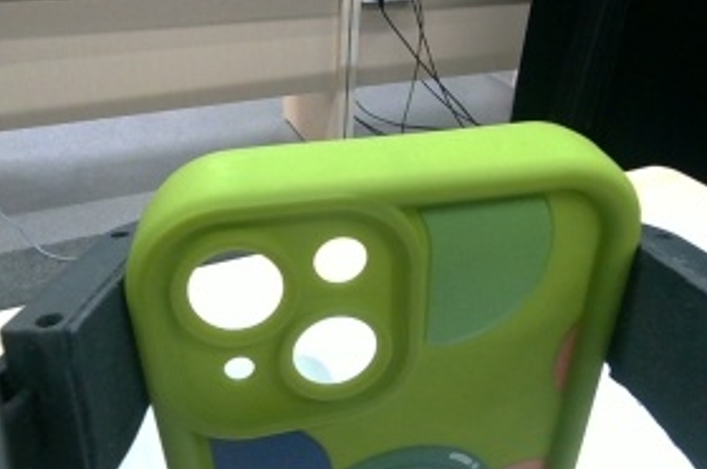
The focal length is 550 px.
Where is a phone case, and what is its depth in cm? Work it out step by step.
Position in the image: (374, 278)
Opposite edges: (132, 317), (614, 317)
Span in pixels = 614 - 132 = 482 px
Actual span ~ 7.1 cm
Distance from the camera = focal length * actual span / span in pixels = 550 * 7.1 / 482 = 8.1 cm
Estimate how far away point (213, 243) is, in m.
0.07
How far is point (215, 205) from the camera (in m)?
0.07
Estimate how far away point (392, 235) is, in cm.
7.1
